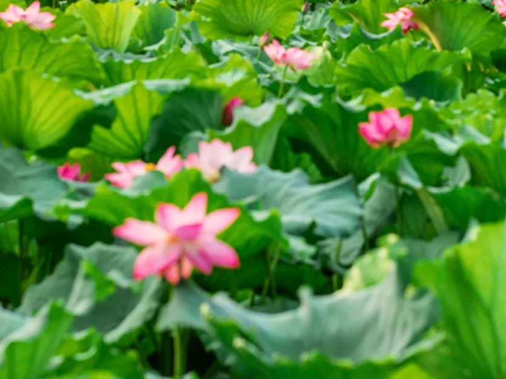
### Please estimate the real-world length of the pink lotus flower at pixel (180, 240), taking its longest visible dimension.
Around 0.23 metres long.

